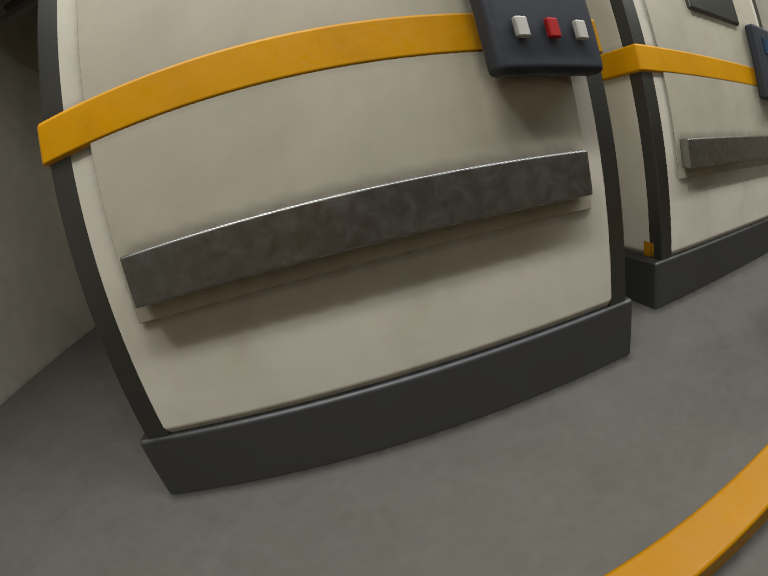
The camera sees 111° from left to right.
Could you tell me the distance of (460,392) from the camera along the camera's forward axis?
136.7 cm

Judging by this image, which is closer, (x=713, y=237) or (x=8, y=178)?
(x=713, y=237)

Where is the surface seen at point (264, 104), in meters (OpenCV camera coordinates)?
(-0.336, -0.516, 0.993)

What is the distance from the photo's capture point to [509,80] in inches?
43.73

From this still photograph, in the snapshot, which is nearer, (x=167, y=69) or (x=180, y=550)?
(x=167, y=69)

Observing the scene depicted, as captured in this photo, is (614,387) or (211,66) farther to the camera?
(614,387)

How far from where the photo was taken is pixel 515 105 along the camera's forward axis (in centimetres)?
113.5

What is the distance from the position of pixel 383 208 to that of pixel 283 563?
106.9cm

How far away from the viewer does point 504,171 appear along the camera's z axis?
43.90 inches

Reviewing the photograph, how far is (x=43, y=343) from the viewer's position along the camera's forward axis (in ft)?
10.783

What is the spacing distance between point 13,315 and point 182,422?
362.1 centimetres

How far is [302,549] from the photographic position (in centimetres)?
97.5

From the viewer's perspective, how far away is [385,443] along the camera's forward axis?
1.358 m

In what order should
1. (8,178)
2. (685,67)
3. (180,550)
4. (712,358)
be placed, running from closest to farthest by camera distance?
1. (180,550)
2. (712,358)
3. (685,67)
4. (8,178)

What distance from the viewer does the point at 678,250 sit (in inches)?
69.89

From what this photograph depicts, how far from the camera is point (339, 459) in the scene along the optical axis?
1338 millimetres

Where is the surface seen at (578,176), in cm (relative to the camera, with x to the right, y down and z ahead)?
(64.7, -37.1, 117.0)

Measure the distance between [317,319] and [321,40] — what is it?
0.838 metres

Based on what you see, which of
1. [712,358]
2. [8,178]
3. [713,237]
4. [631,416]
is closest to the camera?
[631,416]

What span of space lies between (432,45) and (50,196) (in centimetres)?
540.3

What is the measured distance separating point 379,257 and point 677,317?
5.509ft

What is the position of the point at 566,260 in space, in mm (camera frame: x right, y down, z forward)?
(662, -100, 1327)

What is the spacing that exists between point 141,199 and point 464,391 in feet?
4.072
